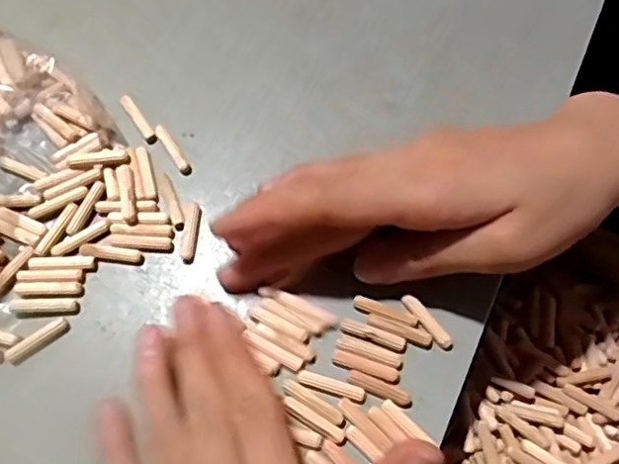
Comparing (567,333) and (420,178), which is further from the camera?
(567,333)

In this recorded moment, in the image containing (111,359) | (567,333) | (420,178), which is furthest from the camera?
(567,333)

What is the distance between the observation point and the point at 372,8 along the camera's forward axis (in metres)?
0.347

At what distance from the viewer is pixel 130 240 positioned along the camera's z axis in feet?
0.957

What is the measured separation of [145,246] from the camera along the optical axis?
0.291 meters

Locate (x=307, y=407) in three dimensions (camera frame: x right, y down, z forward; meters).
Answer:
(-0.001, 0.074, 0.262)

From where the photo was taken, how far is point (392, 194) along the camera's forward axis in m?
0.238

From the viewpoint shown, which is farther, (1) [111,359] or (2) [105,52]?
(2) [105,52]

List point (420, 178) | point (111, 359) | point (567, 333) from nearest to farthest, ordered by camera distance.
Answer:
point (420, 178) < point (111, 359) < point (567, 333)

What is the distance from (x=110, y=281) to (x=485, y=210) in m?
0.171

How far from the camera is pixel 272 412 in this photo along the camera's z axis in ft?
0.795

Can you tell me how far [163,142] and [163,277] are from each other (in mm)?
71

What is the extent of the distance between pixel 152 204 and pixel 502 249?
163 millimetres

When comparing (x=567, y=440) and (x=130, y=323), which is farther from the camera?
(x=567, y=440)

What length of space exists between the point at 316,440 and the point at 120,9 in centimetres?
25.6

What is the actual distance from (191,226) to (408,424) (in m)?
0.134

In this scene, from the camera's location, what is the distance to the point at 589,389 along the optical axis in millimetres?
332

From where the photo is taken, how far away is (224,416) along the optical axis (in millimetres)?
243

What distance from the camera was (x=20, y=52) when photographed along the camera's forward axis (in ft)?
1.052

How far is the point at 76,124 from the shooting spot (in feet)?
1.021

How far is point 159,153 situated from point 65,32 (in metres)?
0.094

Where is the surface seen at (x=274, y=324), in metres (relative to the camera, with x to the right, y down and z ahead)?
(-0.016, 0.041, 0.275)

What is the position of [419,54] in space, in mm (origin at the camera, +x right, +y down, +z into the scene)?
(59, -95, 334)
